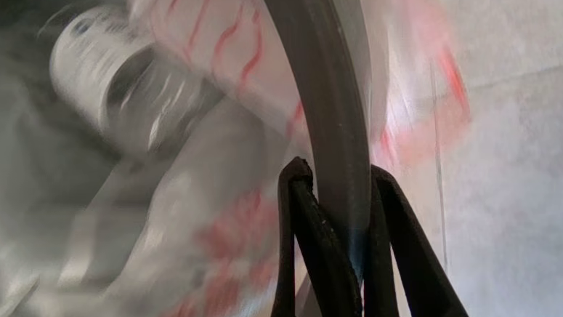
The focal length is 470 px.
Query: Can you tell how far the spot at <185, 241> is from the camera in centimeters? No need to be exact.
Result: Seen from the camera, the spot at <185, 241> lies at a depth of 19 cm.
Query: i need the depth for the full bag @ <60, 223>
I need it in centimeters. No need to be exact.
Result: From where the picture was taken, the full bag @ <60, 223> is about 20 cm away.
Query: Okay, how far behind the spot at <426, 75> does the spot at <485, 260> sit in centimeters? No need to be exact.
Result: The depth offset of the spot at <485, 260> relative to the spot at <426, 75> is 13 cm.
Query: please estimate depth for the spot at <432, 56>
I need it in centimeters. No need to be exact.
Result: The spot at <432, 56> lies at roughly 41 cm from the camera.
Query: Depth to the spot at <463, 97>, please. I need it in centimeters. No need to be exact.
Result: The spot at <463, 97> lies at roughly 44 cm from the camera.
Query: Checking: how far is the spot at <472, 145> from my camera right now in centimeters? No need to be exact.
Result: The estimated depth of the spot at <472, 145> from the camera is 47 cm.
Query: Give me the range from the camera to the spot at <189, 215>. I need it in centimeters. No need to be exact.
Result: The spot at <189, 215> lies at roughly 19 cm from the camera.
